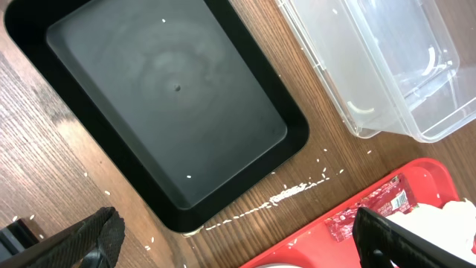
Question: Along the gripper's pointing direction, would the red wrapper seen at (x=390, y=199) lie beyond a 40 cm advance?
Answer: no

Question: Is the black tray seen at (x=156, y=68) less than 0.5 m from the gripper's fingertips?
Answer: yes

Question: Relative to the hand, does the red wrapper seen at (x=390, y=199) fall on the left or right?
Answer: right

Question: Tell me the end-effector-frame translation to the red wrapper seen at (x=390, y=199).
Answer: right by 21.0 cm / down by 15.4 cm / forward by 18.7 cm

